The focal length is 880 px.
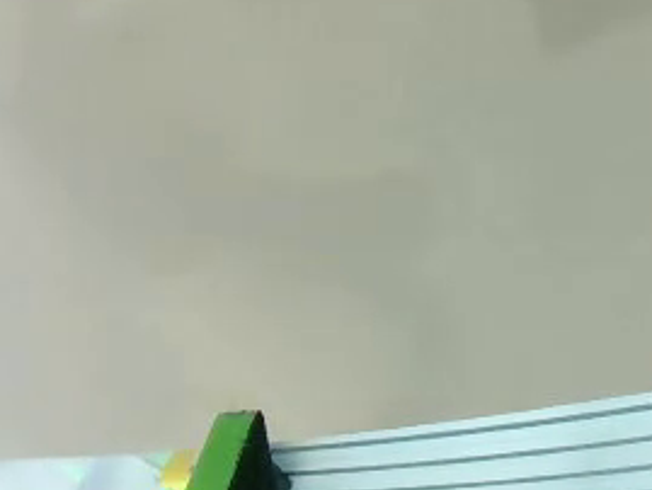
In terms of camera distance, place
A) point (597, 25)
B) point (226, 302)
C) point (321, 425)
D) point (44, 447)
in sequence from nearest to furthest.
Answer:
point (597, 25)
point (226, 302)
point (321, 425)
point (44, 447)

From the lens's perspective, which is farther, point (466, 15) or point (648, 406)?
point (648, 406)

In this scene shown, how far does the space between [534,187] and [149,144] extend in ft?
0.498

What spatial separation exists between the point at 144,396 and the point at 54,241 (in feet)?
0.352

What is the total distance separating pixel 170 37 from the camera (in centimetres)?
30.1

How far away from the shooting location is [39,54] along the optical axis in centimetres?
33.4

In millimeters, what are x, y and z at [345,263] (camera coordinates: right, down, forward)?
(7, 7, 339)

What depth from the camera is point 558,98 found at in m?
0.255

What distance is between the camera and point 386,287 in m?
0.339

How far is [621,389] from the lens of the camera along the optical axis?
326mm

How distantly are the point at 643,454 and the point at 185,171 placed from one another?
384 millimetres

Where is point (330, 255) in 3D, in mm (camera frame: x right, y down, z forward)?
(2, 4, 340)

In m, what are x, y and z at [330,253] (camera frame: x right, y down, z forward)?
(0.002, 0.003, 0.340)

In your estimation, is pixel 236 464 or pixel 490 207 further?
pixel 490 207

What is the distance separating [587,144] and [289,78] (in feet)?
0.331

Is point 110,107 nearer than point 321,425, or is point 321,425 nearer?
point 110,107

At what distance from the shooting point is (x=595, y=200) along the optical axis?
27.3 centimetres

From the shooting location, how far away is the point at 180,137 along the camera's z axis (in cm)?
33.1

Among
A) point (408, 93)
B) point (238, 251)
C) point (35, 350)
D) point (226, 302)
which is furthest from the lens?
point (35, 350)

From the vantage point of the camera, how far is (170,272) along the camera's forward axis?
389 mm

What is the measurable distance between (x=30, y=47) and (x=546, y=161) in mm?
205

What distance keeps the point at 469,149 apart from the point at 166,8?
11.4 cm

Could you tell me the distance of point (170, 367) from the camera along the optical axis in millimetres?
442
